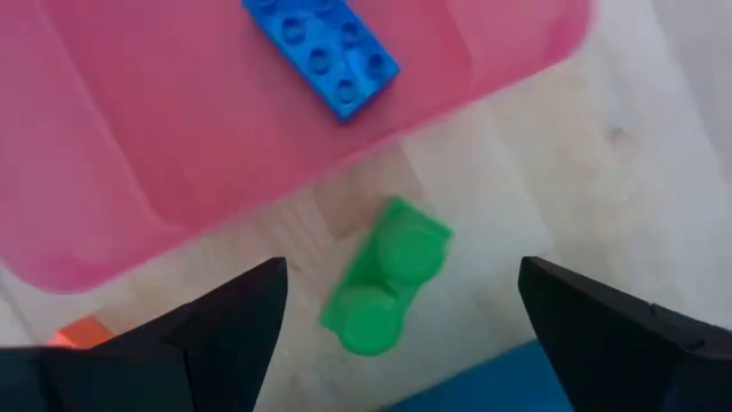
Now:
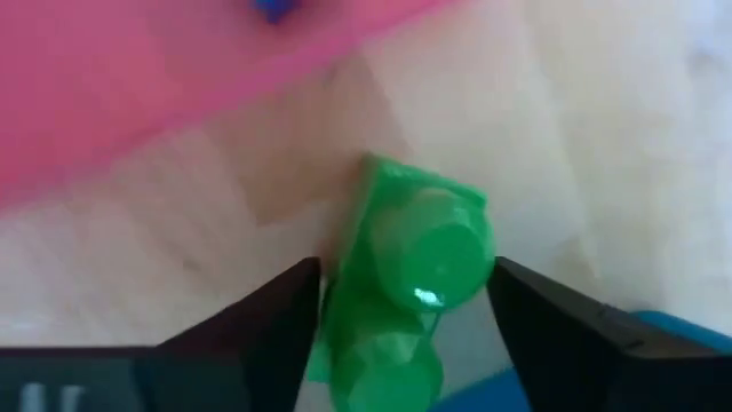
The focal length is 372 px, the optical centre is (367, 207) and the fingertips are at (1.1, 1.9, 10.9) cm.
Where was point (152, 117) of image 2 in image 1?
[283, 181]
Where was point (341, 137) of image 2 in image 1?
[382, 189]
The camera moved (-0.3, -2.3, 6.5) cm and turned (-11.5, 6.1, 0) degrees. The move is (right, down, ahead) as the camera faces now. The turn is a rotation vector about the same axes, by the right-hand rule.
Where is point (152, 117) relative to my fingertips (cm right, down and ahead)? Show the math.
Same point in image 1: (283, 181)
Lens distortion: small
With the camera's turn undone = (283, 181) rotated by (11.5, -6.1, 0) degrees = (236, 102)
Parallax in x = 236 - 152 = 84 px
Pixels from centre = 236 - 367 = -131 px
Depth = (focal length · move right - pixels from centre · move ahead) / parallax = (372 · (-0.3) - (-131) · 6.5) / 84 = (-111.6 - (-851.5)) / 84 = 739.9 / 84 = 8.8 cm
Right of the camera = (x - centre x) · depth / focal length = (152 - 367) · 8.8 / 372 = -5.1 cm
Down from the camera = (y - centre y) · depth / focal length = (117 - 207) · 8.8 / 372 = -2.1 cm
From the fingertips = (right, down, depth) - fingertips = (-5.1, -2.1, 8.8) - (1.1, 1.9, 10.9) = (-6.2, -4.0, -2.1) cm
Between the fingers? no
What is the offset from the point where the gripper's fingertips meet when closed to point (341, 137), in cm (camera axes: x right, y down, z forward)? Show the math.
Same point in image 1: (382, 189)
Lens distortion: small
With the camera's turn undone = (382, 189) rotated by (11.5, -6.1, 0) degrees = (342, 112)
Parallax in y = 112 - 137 = -25 px
Pixels from centre = 112 - 207 = -95 px
Depth = (focal length · move down - pixels from centre · move ahead) / parallax = (372 · (-2.3) - (-95) · 6.5) / (-25) = (-855.6 - (-617.5)) / (-25) = -238.1 / (-25) = 9.5 cm
Right of the camera = (x - centre x) · depth / focal length = (341 - 367) · 9.5 / 372 = -0.7 cm
Down from the camera = (y - centre y) · depth / focal length = (137 - 207) · 9.5 / 372 = -1.8 cm
From the fingertips = (right, down, depth) - fingertips = (-0.7, -1.8, 9.5) - (1.1, 1.9, 10.9) = (-1.8, -3.7, -1.4) cm
Between the fingers? no
